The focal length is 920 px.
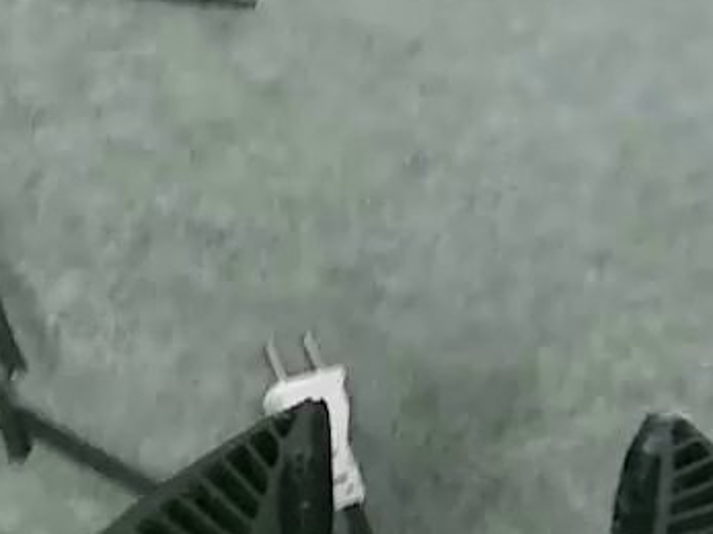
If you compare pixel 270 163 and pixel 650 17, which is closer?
pixel 270 163

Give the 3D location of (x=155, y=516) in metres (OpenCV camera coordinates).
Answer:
(-0.021, 0.027, 0.100)

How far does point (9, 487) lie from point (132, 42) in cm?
15.4

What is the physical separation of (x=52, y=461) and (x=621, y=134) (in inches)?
9.10

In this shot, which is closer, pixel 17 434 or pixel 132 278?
pixel 17 434

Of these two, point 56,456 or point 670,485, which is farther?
point 56,456

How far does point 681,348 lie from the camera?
0.308 meters

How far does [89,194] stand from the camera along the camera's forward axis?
0.942ft

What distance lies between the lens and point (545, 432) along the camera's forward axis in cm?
28.2

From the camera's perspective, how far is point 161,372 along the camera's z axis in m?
0.265

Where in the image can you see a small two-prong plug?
[307,391]

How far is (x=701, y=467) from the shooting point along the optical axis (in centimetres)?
10.9

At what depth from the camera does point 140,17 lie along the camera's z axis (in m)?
0.325

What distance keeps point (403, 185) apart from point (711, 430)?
0.129 meters

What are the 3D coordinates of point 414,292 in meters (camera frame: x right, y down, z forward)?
(0.018, 0.008, 0.295)

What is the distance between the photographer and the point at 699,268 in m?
0.327

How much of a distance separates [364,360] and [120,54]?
134mm

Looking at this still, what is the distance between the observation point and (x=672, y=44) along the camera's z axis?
384mm
